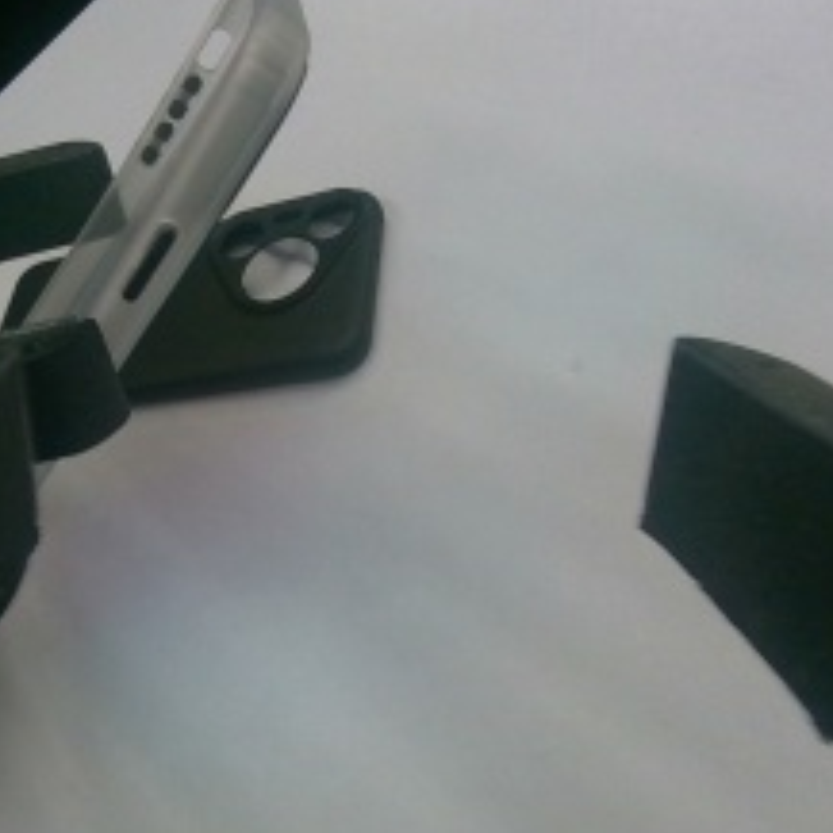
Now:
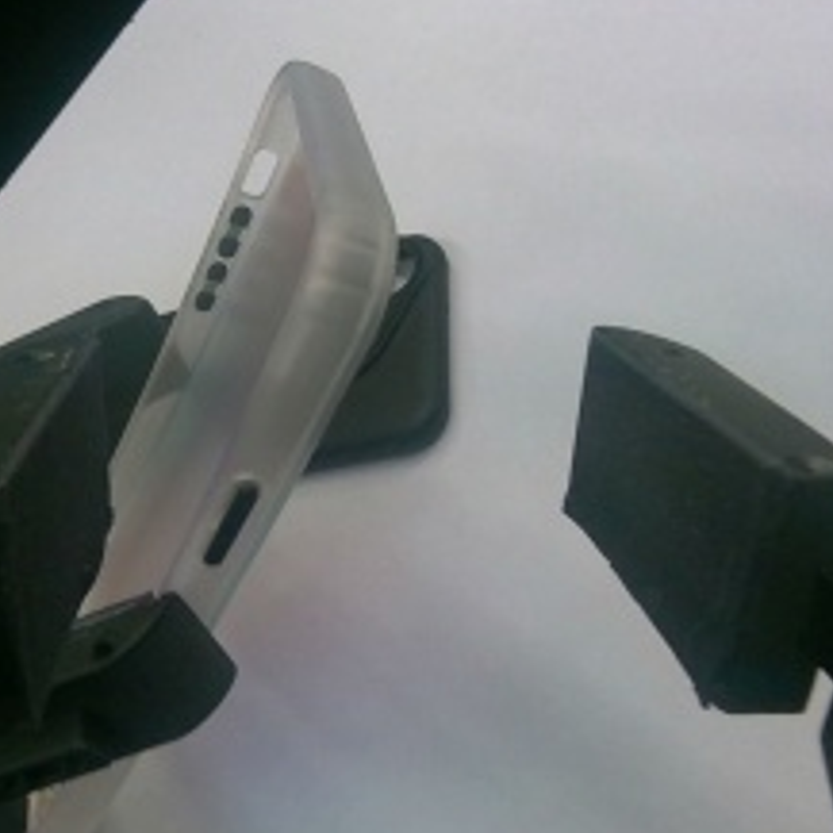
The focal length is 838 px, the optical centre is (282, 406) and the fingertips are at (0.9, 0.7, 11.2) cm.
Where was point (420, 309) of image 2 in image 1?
[353, 254]
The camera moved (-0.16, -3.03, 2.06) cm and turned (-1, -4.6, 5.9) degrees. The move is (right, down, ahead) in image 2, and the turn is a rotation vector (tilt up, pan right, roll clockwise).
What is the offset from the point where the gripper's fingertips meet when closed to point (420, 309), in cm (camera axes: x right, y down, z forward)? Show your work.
Same point in image 1: (353, 254)
Lens distortion: small
Without the rotation = (353, 254) rotated by (1, 4.6, -5.9) degrees = (405, 227)
Disparity in y = 227 - 309 = -82 px
Pixels from centre = 227 - 406 = -179 px
Depth = (focal length * move down - pixels from centre * move ahead) / disparity = (838 * (-3.03) - (-179) * 2.06) / (-82) = (-2539.14 - (-368.74)) / (-82) = -2170.4 / (-82) = 26.5 cm
Right of the camera = (x - centre x) * depth / focal length = (420 - 282) * 26.5 / 838 = 4.4 cm
Down from the camera = (y - centre y) * depth / focal length = (309 - 406) * 26.5 / 838 = -3.1 cm
From the fingertips = (right, down, depth) - fingertips = (4.4, -3.1, 26.5) - (0.9, 0.7, 11.2) = (3.5, -3.8, 15.3) cm
Between the fingers? no
